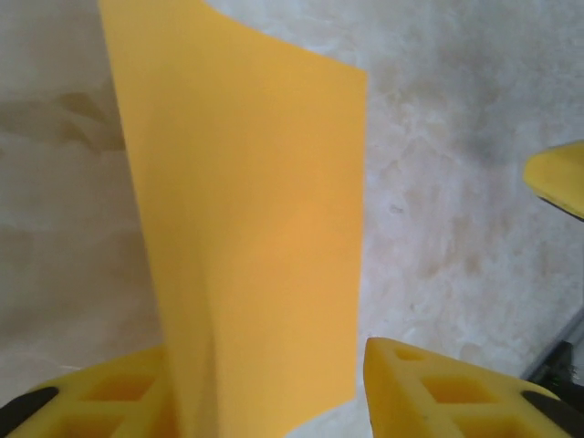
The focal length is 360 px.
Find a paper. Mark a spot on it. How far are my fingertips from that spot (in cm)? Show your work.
Where the fingertips would meet: pixel (289, 353), depth ≈ 9.4 cm
Paper: pixel (244, 123), depth ≈ 15.3 cm
Ahead = object depth − fingertip depth = 15.3 − 9.4 = 5.9 cm
Right of the fingertips ≈ -1.9 cm
Down from the fingertips ≈ -7.6 cm
Total distance = √(ahead² + right² + down²) = √(5.9² + (-1.9)² + (-7.6)²) = 9.8 cm
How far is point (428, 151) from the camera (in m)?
0.246
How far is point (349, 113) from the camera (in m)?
0.196
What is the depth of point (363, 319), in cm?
21.5
